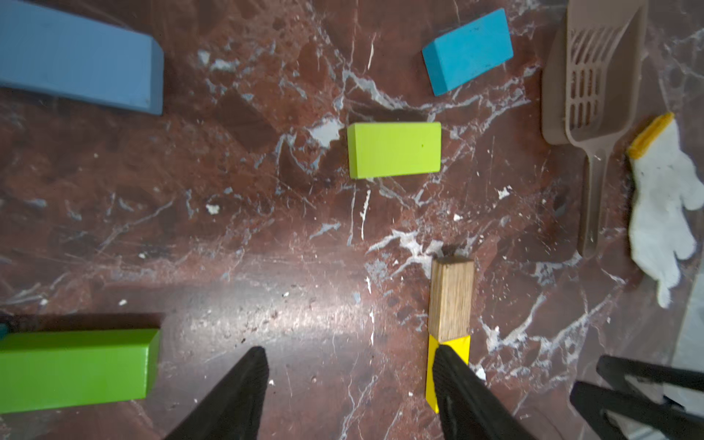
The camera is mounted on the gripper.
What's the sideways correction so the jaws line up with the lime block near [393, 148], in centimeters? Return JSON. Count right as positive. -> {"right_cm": 2.7}
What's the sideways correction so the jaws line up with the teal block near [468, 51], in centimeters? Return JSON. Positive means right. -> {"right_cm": 7.8}
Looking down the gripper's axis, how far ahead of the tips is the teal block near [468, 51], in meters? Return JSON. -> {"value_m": 0.129}
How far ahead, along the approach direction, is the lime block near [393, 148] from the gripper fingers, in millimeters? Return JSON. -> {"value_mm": 94}
